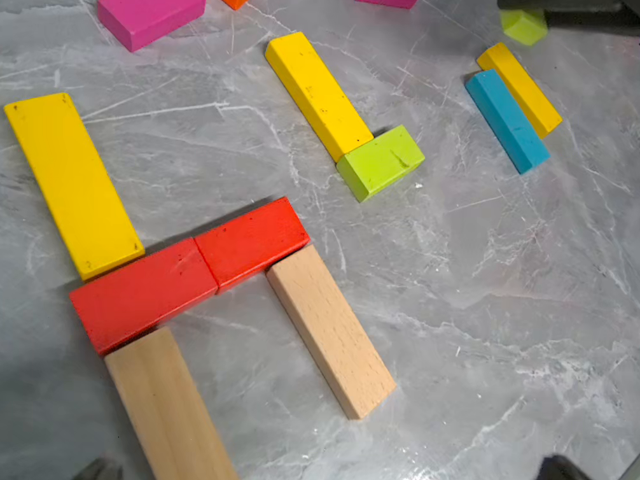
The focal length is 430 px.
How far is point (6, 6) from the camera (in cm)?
24.1
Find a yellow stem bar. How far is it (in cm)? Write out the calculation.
Location: (72, 182)
Edge pixels: (35, 98), (114, 267)
Apparent size = sqrt((114 - 35)**2 + (267 - 98)**2) = 187 px
Real size ~ 9.1 cm
Distance = focal length * real size / apparent size = 430 * 9.1 / 187 = 20.9 cm
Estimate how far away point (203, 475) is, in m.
0.187
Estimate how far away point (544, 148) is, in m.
0.368
